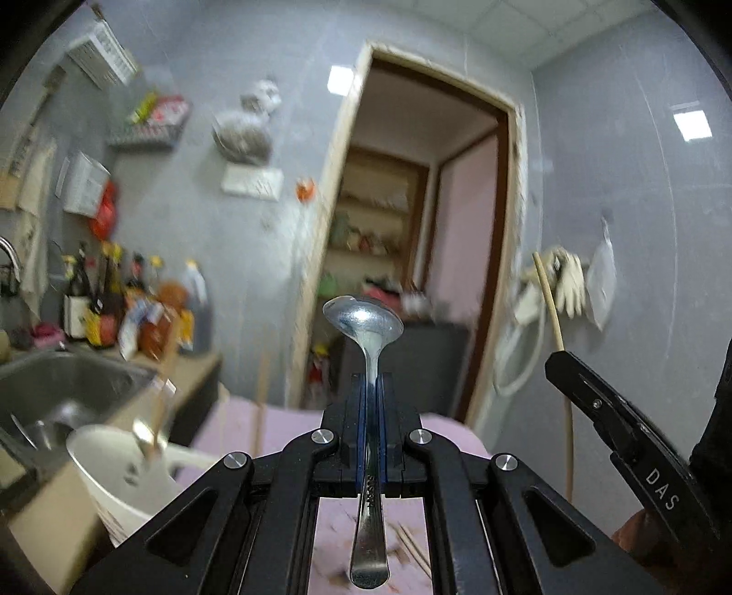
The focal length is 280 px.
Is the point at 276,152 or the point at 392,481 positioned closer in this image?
the point at 392,481

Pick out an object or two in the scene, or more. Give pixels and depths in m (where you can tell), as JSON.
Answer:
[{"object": "steel sink", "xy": [69, 388]}, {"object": "metal spoon", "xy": [366, 320], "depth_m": 0.147}, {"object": "table", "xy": [54, 516]}]

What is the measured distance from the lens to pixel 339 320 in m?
0.146

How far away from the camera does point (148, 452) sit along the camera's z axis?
14.0cm

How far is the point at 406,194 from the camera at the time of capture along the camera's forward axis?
7.184 feet

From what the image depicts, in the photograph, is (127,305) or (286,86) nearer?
(127,305)

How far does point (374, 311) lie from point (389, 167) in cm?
227.5

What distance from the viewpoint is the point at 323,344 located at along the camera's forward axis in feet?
6.845

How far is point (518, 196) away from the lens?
93.6 centimetres

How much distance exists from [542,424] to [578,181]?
0.904 metres

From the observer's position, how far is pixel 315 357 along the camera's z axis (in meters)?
1.905

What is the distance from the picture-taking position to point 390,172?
2153 millimetres

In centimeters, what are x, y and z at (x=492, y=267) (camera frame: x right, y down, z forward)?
(50.2, -16.3, 104.3)

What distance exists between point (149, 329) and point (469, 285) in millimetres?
1462

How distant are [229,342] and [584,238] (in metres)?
1.199

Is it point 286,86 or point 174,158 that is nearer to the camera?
point 174,158

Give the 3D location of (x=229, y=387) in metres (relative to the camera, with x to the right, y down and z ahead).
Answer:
(-0.416, 0.238, 0.749)

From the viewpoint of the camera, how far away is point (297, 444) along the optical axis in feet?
0.243
